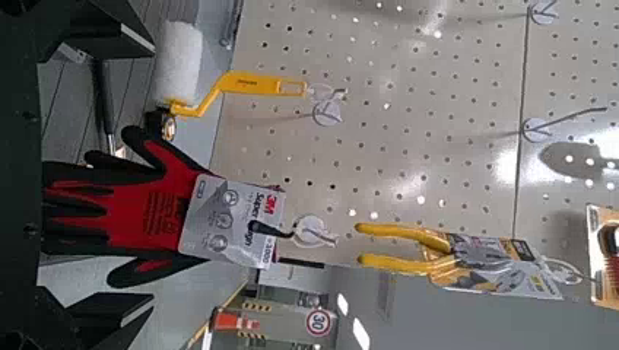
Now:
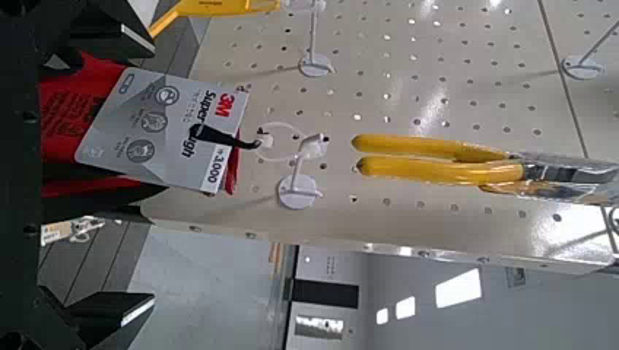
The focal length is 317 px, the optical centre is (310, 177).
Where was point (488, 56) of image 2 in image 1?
[468, 113]
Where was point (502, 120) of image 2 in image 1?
[465, 175]
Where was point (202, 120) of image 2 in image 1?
[255, 217]
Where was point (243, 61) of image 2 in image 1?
[266, 105]
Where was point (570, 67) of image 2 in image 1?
[527, 130]
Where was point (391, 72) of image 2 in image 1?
[389, 124]
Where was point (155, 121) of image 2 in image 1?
[225, 220]
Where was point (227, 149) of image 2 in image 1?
[273, 238]
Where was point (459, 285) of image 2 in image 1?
hidden
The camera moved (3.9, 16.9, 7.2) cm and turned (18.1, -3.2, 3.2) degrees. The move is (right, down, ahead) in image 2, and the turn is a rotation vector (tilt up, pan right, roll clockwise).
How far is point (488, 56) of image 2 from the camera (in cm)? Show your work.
In image 1: (468, 113)
Lens distortion: small
With the camera's turn undone = (468, 113) rotated by (-18.1, 3.2, -3.2) degrees = (487, 204)
Shift in y = 204 − 56 = 148 px
Pixels from centre = 204 − 177 = 27 px
Depth = (focal length × move down − pixels from centre × move ahead) / shift = (317 × 16.9 − 27 × 7.2) / 148 = (5357.3 − 194.4) / 148 = 5162.9 / 148 = 34.9 cm
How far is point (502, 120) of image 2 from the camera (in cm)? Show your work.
In image 1: (465, 175)
Lens distortion: small
With the camera's turn undone = (465, 175) rotated by (-18.1, 3.2, -3.2) degrees = (498, 270)
Shift in y = 270 − 120 = 150 px
Pixels from centre = 270 − 177 = 93 px
Depth = (focal length × move down − pixels from centre × move ahead) / shift = (317 × 16.9 − 93 × 7.2) / 150 = (5357.3 − 669.6) / 150 = 4687.7 / 150 = 31.3 cm
